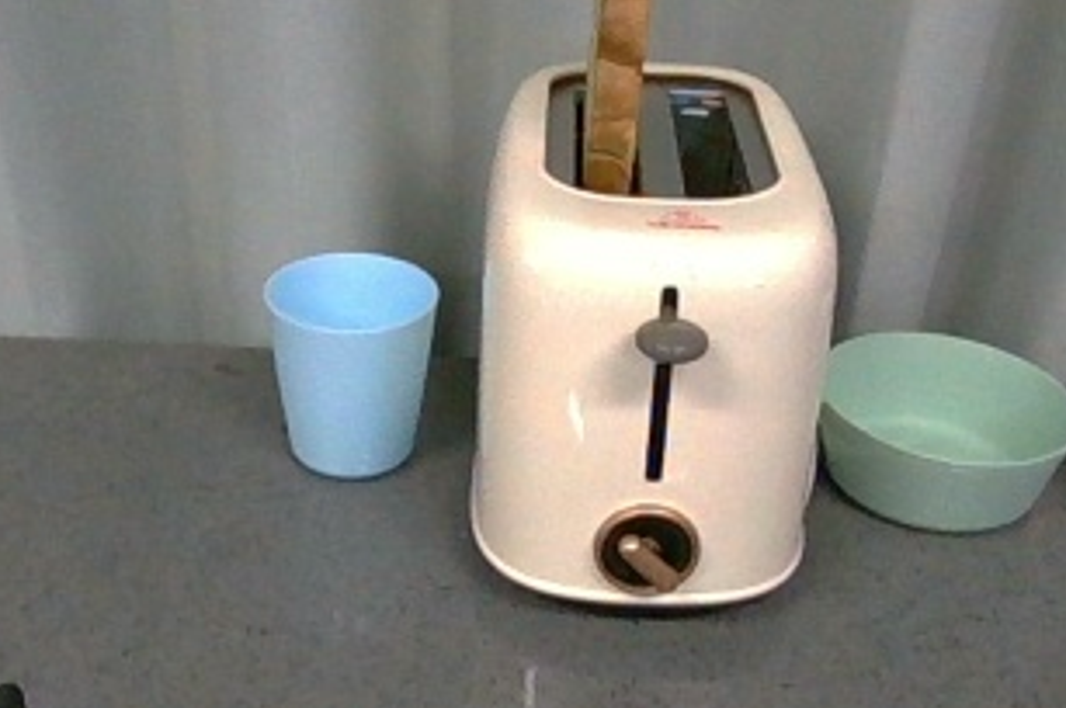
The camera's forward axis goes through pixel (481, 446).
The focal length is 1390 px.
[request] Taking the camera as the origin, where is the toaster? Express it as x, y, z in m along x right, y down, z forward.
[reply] [0.060, -0.043, 0.473]
